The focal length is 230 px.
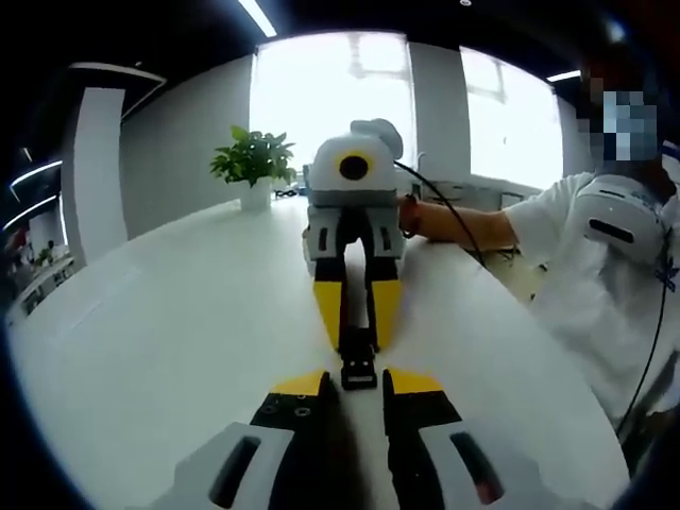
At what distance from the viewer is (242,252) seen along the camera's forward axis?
34.1cm

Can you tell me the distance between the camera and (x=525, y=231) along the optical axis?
10.92 inches

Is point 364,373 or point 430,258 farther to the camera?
point 430,258

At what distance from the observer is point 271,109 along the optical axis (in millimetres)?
1887

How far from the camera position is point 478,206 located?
6.866 feet

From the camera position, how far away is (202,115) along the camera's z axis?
5.728 feet

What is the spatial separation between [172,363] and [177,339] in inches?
1.28

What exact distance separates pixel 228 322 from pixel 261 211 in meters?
0.647

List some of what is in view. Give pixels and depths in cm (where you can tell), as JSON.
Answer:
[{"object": "white table", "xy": [159, 319], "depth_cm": 16.6}, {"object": "white shirt", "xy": [595, 266]}, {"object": "black plastic buckle", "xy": [359, 367], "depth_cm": 12.4}, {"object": "potted plant", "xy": [253, 159], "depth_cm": 73.5}]

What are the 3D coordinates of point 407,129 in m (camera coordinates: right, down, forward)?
(0.601, -1.444, 1.985)

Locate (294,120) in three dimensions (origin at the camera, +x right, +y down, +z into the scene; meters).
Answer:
(-0.583, -1.540, 1.954)

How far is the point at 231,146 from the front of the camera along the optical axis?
1947 millimetres

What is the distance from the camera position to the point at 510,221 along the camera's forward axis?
0.295 metres

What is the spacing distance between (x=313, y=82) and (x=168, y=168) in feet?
6.736

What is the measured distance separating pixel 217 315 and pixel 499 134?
2964 millimetres

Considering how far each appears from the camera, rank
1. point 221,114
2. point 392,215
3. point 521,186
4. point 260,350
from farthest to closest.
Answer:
point 521,186
point 221,114
point 392,215
point 260,350

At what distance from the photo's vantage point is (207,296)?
0.210m

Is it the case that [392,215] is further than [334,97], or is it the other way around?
[334,97]
